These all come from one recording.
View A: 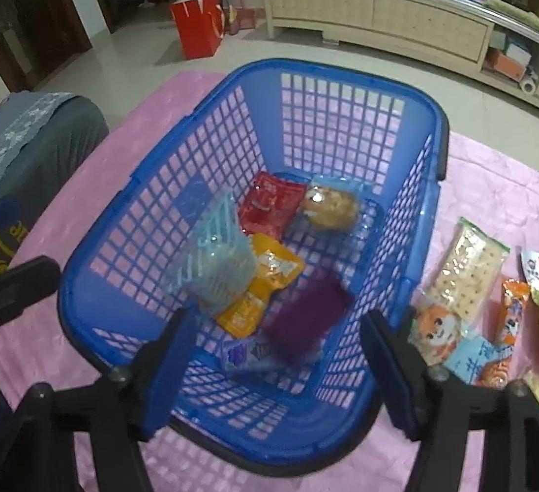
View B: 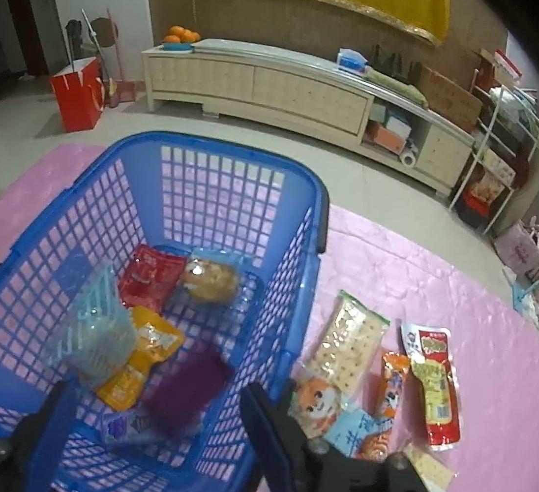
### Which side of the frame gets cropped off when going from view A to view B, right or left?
left

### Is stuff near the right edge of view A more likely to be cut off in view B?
no

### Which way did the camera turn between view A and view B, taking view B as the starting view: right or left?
left

